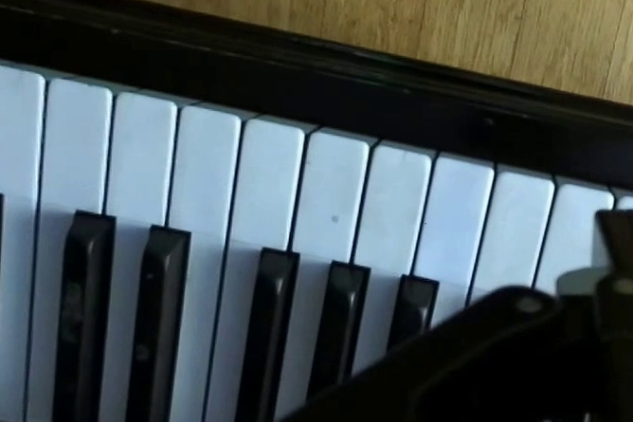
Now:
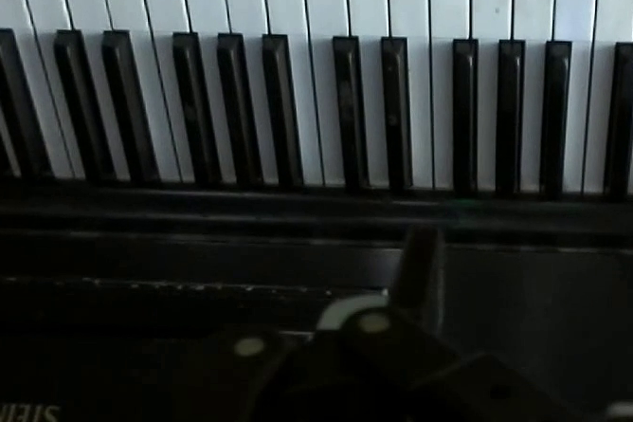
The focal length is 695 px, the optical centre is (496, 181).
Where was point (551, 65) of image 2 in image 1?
[402, 312]
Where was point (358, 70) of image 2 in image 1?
[106, 268]
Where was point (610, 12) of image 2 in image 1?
[501, 251]
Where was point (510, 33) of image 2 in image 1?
[349, 254]
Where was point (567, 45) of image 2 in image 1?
[431, 285]
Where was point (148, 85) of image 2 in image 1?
out of view
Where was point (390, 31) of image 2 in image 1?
[167, 219]
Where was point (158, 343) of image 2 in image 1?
out of view
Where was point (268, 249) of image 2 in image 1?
out of view
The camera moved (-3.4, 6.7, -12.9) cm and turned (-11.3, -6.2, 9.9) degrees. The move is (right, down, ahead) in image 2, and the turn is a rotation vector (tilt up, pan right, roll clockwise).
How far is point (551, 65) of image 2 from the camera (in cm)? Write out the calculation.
In image 1: (402, 312)
Lens distortion: small
Corrected for the turn = (402, 312) rotated by (11.3, 6.2, -9.9) degrees = (490, 181)
Disparity in y = 181 − 65 = 116 px
Pixels from centre = 181 − 181 = 0 px
Depth = (focal length × move down − pixels from centre × move ahead) / disparity = (695 × 6.7 − 0 × (-12.9)) / 116 = (4656.5 − 0) / 116 = 4656.5 / 116 = 40.1 cm
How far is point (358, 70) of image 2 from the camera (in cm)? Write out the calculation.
In image 1: (106, 268)
Lens distortion: small
Corrected for the turn = (106, 268) rotated by (11.3, 6.2, -9.9) degrees = (211, 185)
Disparity in x = 211 − 358 = -147 px
Pixels from centre = 211 − 496 = -285 px
Depth = (focal length × move right − pixels from centre × move ahead) / disparity = (695 × (-3.4) − (-285) × (-12.9)) / (-147) = (-2363 − 3676.5) / (-147) = -6039.5 / (-147) = 41.1 cm
